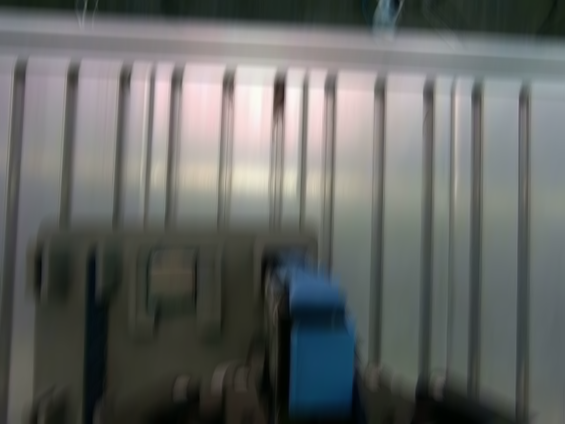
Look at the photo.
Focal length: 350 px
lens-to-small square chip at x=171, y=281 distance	24.9 cm.
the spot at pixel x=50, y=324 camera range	25.3 cm.
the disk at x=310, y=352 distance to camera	11.3 cm.
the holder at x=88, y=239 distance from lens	25.5 cm.
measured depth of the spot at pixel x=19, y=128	26.8 cm.
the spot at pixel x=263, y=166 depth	27.3 cm.
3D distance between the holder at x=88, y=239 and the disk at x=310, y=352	20.9 cm.
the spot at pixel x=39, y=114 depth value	26.7 cm.
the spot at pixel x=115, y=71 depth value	27.0 cm.
